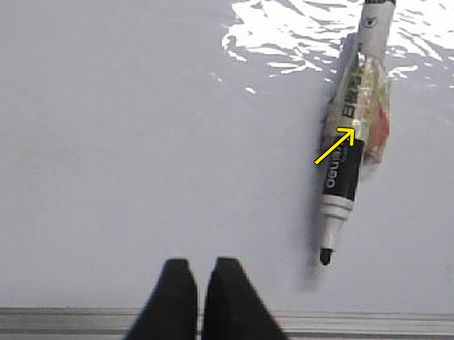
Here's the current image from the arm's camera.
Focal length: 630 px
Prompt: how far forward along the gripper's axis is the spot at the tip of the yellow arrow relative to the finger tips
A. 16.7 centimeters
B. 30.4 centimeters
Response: A

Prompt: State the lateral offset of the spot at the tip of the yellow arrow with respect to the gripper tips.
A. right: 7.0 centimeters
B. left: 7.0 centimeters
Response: A

